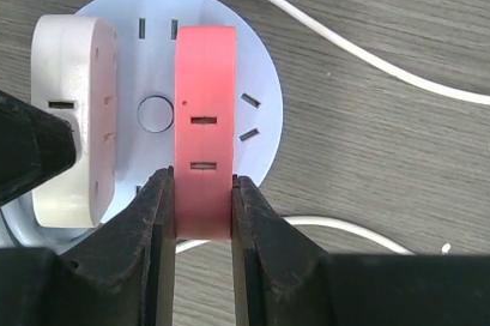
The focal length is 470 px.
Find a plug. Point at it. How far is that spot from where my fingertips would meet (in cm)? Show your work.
Where the fingertips would meet: pixel (206, 188), depth ≈ 14.9 cm
Plug: pixel (73, 60), depth ≈ 14.1 cm
Ahead = object depth - fingertip depth = 14.1 - 14.9 = -0.8 cm
Right of the fingertips ≈ -4.0 cm
Down from the fingertips ≈ -3.9 cm
Total distance = sqrt(ahead^2 + right^2 + down^2) = sqrt((-0.8)^2 + (-4.0)^2 + (-3.9)^2) = 5.6 cm
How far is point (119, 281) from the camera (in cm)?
6.5
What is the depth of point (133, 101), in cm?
18.2
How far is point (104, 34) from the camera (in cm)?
15.6
